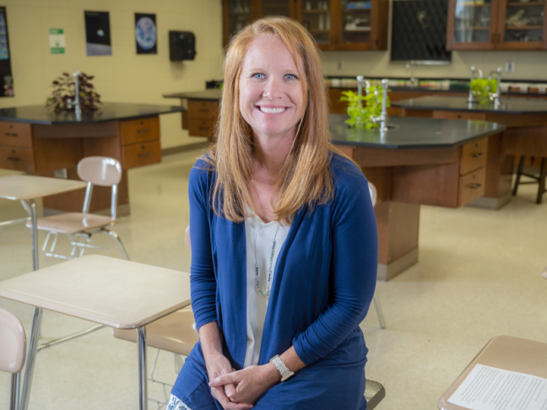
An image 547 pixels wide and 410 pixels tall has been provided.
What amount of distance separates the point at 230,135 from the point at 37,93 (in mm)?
6218

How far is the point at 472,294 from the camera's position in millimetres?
3890

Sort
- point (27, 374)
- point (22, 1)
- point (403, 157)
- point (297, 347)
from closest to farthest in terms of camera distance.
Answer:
1. point (297, 347)
2. point (27, 374)
3. point (403, 157)
4. point (22, 1)

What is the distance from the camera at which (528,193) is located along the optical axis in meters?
6.62

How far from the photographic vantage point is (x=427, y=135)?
3.98m

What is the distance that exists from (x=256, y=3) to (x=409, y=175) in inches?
232

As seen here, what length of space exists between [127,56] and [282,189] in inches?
283

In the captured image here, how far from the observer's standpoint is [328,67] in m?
9.14

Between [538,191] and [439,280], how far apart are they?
2623mm

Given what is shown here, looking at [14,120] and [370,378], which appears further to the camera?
[14,120]

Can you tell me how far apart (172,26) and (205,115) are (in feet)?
6.56

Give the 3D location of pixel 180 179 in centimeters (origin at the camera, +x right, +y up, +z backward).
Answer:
(-108, 30, -745)

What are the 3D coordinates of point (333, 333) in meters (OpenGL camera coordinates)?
(0.14, -0.30, -1.49)

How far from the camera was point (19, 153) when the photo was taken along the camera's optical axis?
5104 mm

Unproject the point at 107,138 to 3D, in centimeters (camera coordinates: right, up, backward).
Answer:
(-137, 55, -533)

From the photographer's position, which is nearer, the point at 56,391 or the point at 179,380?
the point at 179,380

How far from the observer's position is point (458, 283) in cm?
409

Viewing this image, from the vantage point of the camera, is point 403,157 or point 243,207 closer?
point 243,207

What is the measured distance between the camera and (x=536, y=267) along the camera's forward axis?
14.3ft

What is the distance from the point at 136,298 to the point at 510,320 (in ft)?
7.52

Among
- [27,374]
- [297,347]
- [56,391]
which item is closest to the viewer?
[297,347]

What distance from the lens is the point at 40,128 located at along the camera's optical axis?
5058 millimetres

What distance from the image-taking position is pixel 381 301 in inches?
150
